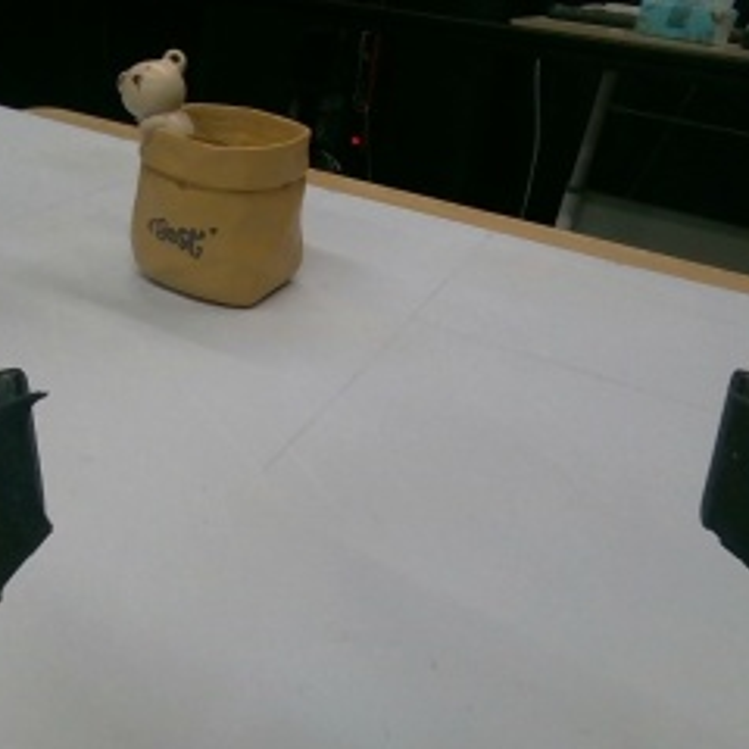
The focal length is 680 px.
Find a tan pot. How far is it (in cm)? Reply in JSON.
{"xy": [220, 185], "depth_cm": 29.1}
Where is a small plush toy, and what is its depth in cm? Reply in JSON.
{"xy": [151, 85], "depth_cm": 28.6}
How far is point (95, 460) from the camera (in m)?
0.23
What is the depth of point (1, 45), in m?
1.28
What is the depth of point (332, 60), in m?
1.89
